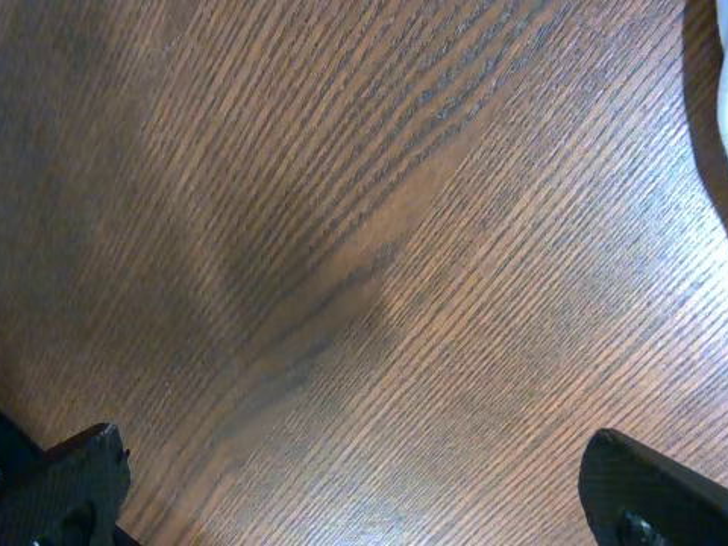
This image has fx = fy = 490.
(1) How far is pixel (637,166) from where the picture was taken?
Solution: 135 mm.
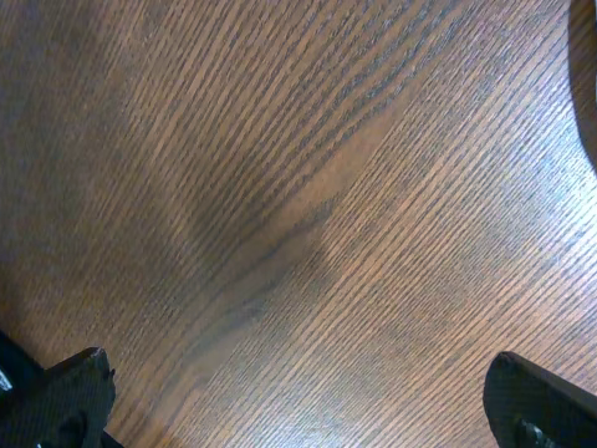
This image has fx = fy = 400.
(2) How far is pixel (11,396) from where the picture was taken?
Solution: 68 mm.
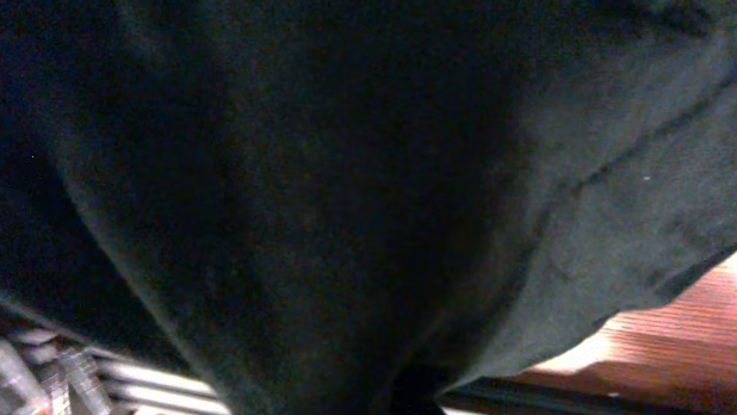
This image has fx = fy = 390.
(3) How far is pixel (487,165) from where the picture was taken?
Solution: 131 mm.
